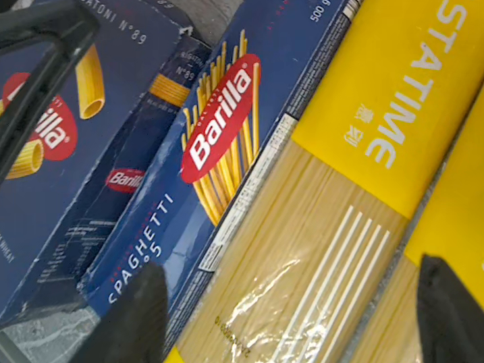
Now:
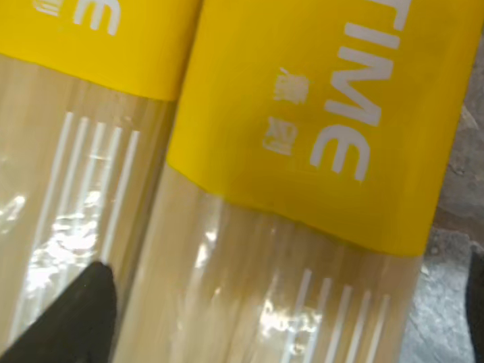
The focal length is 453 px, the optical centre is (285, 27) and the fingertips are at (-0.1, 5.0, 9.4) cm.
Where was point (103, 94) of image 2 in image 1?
[372, 202]
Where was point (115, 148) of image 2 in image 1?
[375, 237]
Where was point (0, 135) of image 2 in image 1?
[303, 205]
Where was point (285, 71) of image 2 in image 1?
out of view
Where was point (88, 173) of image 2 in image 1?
[355, 247]
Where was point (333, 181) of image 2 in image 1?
out of view
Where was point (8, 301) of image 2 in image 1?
[286, 313]
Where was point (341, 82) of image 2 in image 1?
out of view
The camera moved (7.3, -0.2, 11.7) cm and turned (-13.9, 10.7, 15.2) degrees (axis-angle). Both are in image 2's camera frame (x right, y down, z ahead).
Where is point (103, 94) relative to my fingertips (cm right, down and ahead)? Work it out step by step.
In image 1: (372, 202)
Lens distortion: small
With the camera's turn undone = (372, 202) rotated by (13.9, -10.7, -15.2) degrees = (310, 67)
Parallax in x = 310 - 103 = 207 px
Pixels from centre = 310 - 285 = 25 px
Depth = (focal length * move right - pixels from centre * move ahead) / parallax = (453 * 7.3 - 25 * 11.7) / 207 = (3306.9 - 292.5) / 207 = 3014.4 / 207 = 14.6 cm
Right of the camera ≈ -5.8 cm
Down from the camera ≈ 2.0 cm
From the fingertips = (right, down, depth) - fingertips = (-5.8, 2.0, 14.6) - (-0.1, 5.0, 9.4) = (-5.7, -3.0, 5.2) cm
Between the fingers? no
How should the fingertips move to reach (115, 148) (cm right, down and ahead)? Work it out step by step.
In image 1: (375, 237)
Lens distortion: small
With the camera's turn undone = (375, 237) rotated by (13.9, -10.7, -15.2) degrees = (320, 95)
Parallax in x = 320 - 115 = 205 px
Pixels from centre = 320 - 285 = 35 px
Depth = (focal length * move right - pixels from centre * move ahead) / parallax = (453 * 7.3 - 35 * 11.7) / 205 = (3306.9 - 409.5) / 205 = 2897.4 / 205 = 14.1 cm
Right of the camera ≈ -5.3 cm
Down from the camera ≈ 3.5 cm
From the fingertips = (right, down, depth) - fingertips = (-5.3, 3.5, 14.1) - (-0.1, 5.0, 9.4) = (-5.2, -1.5, 4.7) cm
Between the fingers? no
